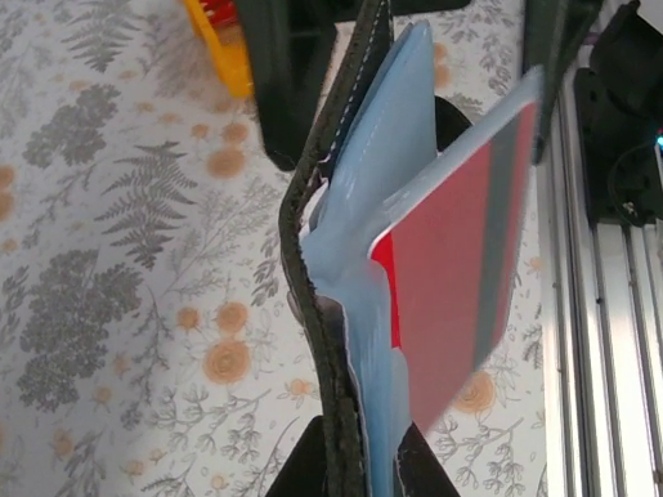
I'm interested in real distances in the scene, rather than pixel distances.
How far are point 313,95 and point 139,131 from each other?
492 millimetres

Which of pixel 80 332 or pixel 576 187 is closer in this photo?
pixel 80 332

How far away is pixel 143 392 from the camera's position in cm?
46.9

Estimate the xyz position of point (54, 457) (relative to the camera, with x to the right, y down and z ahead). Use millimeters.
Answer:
(-218, 165, 447)

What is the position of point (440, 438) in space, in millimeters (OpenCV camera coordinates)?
(86, 148, 431)

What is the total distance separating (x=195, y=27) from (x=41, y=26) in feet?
0.689

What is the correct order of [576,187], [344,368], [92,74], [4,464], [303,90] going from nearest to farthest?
[344,368]
[303,90]
[4,464]
[576,187]
[92,74]

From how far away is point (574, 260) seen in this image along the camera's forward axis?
499mm

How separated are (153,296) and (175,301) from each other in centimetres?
2.2

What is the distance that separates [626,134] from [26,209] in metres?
0.591

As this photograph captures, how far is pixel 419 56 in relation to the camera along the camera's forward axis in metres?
0.105

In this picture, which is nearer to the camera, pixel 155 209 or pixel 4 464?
pixel 4 464

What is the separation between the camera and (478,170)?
0.340 feet

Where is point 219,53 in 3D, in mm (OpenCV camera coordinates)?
(-116, -203, 584)

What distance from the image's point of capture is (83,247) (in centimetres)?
54.5

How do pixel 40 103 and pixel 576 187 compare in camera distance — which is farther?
pixel 40 103

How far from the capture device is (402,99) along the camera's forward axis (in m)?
0.101

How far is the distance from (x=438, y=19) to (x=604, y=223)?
0.328 m

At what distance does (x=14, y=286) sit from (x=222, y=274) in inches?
7.68

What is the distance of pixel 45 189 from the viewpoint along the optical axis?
1.919 ft

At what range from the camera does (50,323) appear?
19.93 inches

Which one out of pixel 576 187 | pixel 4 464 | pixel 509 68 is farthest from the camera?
pixel 509 68

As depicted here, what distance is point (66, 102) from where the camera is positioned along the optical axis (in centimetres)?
64.7
